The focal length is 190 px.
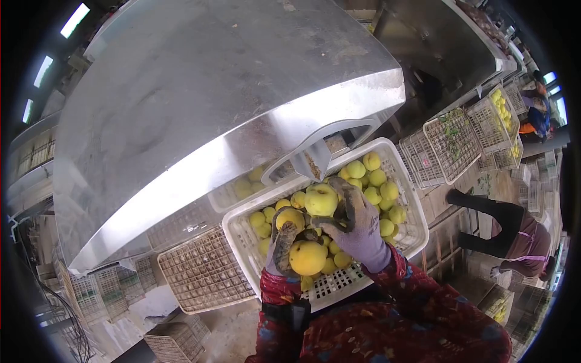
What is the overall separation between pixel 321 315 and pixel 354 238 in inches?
14.36

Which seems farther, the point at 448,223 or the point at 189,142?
the point at 448,223

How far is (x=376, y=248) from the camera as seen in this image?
0.904ft

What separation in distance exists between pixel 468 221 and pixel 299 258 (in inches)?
76.61

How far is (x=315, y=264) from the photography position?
0.293m

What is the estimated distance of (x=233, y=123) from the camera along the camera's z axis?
16.0 cm

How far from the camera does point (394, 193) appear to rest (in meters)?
0.515

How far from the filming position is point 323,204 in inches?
10.94

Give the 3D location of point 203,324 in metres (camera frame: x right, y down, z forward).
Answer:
(-0.985, 1.501, 1.493)

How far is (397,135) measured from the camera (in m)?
1.026

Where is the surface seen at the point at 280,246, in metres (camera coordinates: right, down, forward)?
(-0.019, 0.093, 0.292)

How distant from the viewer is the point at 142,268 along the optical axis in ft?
5.039

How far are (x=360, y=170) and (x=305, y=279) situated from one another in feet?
1.284

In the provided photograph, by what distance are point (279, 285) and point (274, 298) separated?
0.098 feet

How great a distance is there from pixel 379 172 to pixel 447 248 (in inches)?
56.49

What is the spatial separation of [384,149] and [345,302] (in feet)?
1.587

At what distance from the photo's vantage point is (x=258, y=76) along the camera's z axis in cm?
16.4

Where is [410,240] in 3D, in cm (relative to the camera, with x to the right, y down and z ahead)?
(38.3, 16.4, 49.8)

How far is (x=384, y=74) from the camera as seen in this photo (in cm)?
16.8
